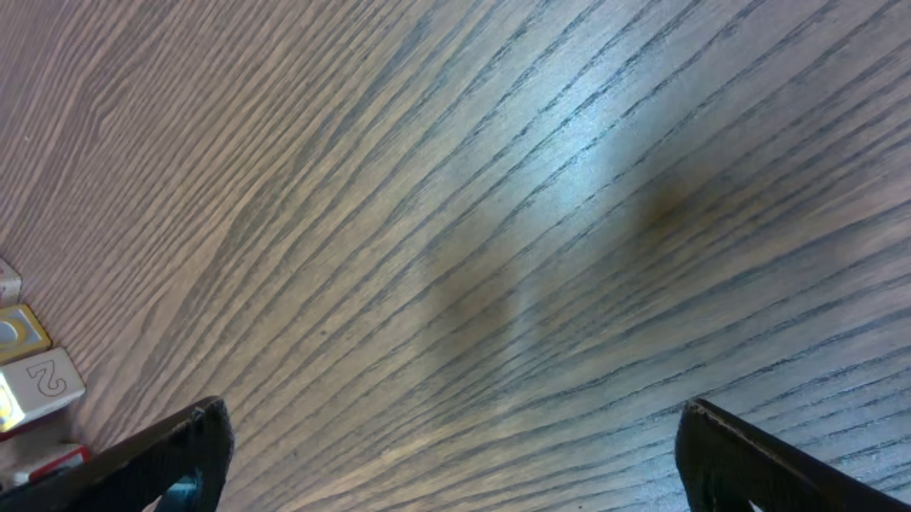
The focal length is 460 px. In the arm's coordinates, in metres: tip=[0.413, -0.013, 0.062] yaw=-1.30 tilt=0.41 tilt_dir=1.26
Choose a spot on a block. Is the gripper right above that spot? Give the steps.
Block: at (43, 384)
Going straight down, the gripper lands at: (521, 317)
Offset right in the picture ≈ -0.258 m
Offset up in the picture ≈ -0.067 m
Picture right, in the arm's axes = (cos(yaw), sin(yaw)) = (cos(-1.30), sin(-1.30)) = (0.267, -0.964)
Picture up, in the arm's axes = (-sin(yaw), cos(yaw)) = (0.964, 0.267)
Move = offset right × picture right + offset up × picture up = -0.258 × (0.267, -0.964) + (-0.067) × (0.964, 0.267) = (-0.133, 0.231) m
Target = tip + move = (0.413, -0.013) + (-0.133, 0.231) = (0.280, 0.218) m
Distance to move = √((-0.133)² + 0.231²) = 0.267 m
Lined up (within 0.02 m)? 0.267 ≥ 0.02, so no
